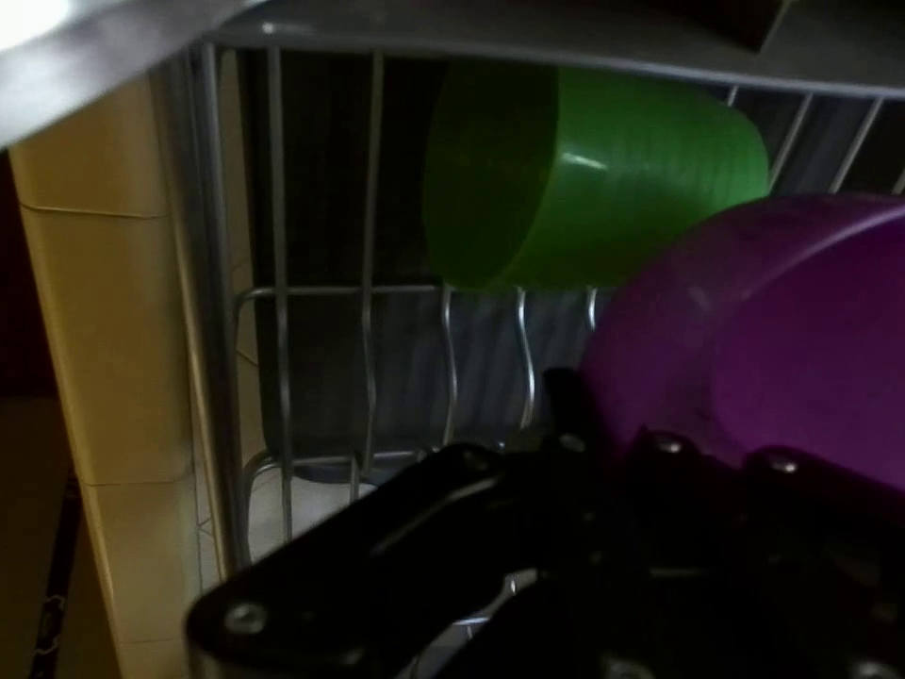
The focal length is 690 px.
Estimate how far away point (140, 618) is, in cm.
43.4
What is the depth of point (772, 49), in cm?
13.1
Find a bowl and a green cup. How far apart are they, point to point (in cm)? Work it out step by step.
Bowl: pixel (888, 350), depth ~ 17.6 cm
Green cup: pixel (596, 179), depth ~ 16.5 cm
Gap in the image plane ~ 8.7 cm
Depth gap = 17.6 - 16.5 = 1.1 cm
Total distance = sqrt(gap in the image plane**2 + depth gap**2) = sqrt(8.7**2 + 1.1**2) = 8.8 cm
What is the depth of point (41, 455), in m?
1.067
